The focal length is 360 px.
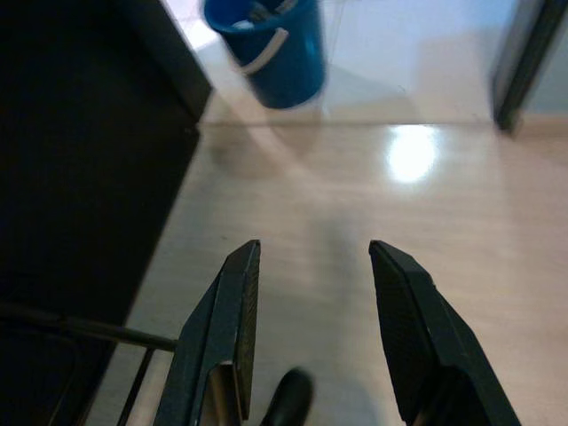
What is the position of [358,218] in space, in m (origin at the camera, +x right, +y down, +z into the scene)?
(0.158, 0.023, 0.769)

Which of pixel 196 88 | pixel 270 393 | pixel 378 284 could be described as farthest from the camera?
pixel 196 88

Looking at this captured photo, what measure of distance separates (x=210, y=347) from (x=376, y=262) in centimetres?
5.8

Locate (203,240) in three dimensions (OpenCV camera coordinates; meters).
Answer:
(-0.190, 0.078, 0.855)

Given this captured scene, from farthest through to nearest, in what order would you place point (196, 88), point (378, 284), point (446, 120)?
point (196, 88), point (446, 120), point (378, 284)

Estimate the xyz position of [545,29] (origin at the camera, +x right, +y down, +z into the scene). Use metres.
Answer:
(0.395, -0.270, 0.549)

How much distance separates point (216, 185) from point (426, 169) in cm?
50.0

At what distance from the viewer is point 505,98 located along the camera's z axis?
71.5cm

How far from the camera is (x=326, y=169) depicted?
846 millimetres

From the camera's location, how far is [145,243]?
32.94 inches

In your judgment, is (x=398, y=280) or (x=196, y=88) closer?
(x=398, y=280)

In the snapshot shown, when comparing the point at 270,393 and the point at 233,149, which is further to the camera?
the point at 233,149

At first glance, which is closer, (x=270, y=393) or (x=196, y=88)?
(x=270, y=393)

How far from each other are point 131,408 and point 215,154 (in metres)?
0.606

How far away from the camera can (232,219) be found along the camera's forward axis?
85.6 cm

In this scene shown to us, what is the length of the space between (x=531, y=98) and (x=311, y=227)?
0.478 metres

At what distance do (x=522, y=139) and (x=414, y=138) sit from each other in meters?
0.213

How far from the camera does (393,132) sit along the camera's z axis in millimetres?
841

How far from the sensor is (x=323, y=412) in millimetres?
617

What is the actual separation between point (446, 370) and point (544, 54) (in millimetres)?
696

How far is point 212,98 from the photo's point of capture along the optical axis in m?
1.086

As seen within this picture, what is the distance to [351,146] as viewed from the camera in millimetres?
855

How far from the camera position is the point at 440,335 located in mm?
71
